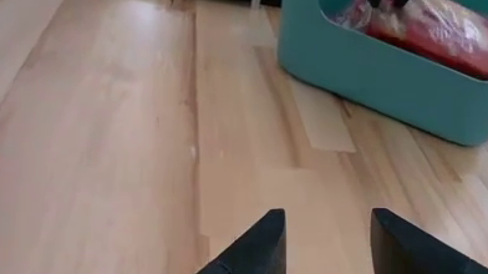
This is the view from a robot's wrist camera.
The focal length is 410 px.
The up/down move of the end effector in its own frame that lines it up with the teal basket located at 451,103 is 0.030 m down.
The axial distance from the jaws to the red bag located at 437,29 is 0.280 m.
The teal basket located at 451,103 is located 0.295 m from the end effector's fingertips.
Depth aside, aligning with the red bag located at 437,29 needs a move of 0.117 m to the right and 0.034 m up.
